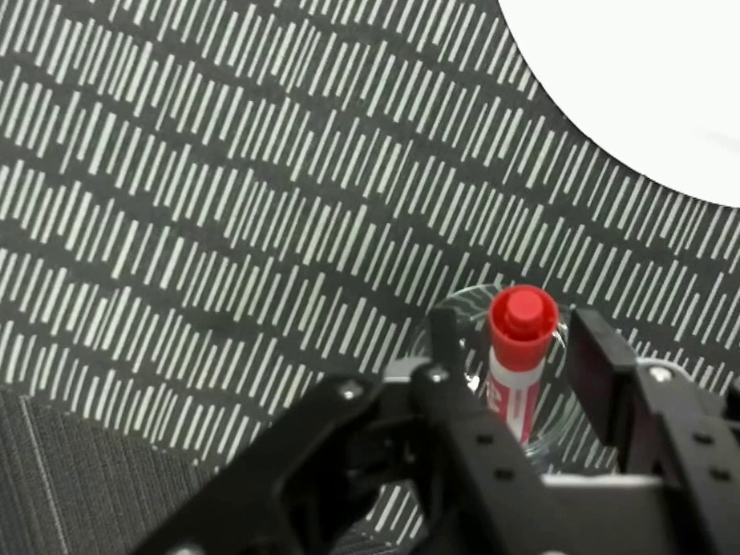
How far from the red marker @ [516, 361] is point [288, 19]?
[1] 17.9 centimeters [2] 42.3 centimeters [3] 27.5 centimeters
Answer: [1]
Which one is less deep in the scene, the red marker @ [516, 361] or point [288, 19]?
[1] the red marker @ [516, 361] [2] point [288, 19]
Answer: [1]
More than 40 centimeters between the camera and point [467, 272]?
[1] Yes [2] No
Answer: [2]
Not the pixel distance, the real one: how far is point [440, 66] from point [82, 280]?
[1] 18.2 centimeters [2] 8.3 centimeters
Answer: [1]
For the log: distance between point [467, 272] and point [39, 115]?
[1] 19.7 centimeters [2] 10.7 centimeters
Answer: [1]
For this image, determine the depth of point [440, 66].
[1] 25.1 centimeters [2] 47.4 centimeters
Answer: [1]
